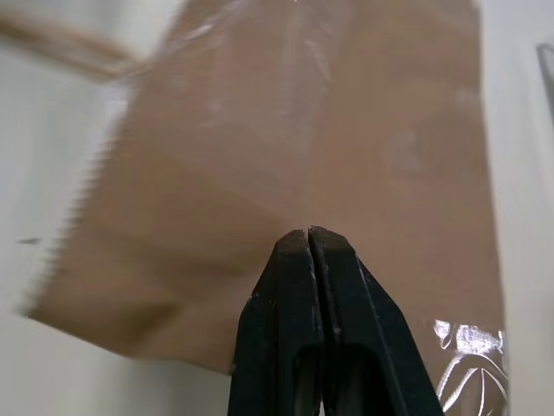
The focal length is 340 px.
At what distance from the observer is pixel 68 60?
15.1cm

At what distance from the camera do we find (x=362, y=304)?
6.4cm

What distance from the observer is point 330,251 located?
0.248 feet

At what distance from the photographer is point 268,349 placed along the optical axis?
5.8cm

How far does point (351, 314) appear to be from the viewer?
0.202 ft

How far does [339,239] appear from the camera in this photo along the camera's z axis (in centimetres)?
8.1

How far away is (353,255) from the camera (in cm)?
7.5
